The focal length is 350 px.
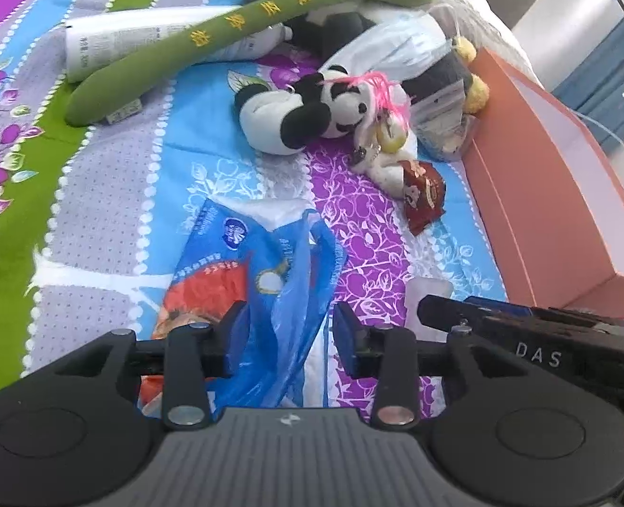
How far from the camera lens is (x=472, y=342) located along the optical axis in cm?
9.4

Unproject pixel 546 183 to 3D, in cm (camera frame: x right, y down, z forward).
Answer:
(22.9, -6.3, 28.7)

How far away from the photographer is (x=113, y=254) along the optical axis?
0.18 metres

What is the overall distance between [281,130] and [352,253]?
10.3 centimetres

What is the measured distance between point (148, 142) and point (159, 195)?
0.05 m

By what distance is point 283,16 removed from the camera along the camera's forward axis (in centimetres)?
27.0

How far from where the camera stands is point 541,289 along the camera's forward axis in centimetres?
27.9

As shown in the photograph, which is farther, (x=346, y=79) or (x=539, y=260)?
(x=539, y=260)

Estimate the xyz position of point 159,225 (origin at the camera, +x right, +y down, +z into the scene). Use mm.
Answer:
(-95, -17, 206)

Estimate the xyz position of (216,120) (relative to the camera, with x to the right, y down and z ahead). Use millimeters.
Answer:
(-78, -108, 268)

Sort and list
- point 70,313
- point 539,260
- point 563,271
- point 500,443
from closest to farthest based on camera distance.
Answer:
point 500,443 < point 70,313 < point 563,271 < point 539,260

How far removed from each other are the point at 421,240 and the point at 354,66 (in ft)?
0.58

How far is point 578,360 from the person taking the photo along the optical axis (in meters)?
0.11

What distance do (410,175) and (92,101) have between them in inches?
10.27

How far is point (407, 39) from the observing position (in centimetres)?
30.9

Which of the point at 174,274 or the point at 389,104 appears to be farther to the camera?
the point at 389,104

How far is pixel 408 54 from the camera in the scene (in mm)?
309

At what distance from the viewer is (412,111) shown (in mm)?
353

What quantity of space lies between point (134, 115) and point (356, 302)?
0.22 metres

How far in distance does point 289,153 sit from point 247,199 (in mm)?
49

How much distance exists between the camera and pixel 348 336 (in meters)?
0.12

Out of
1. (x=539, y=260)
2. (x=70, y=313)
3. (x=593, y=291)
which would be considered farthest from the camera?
(x=539, y=260)

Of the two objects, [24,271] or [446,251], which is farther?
[446,251]
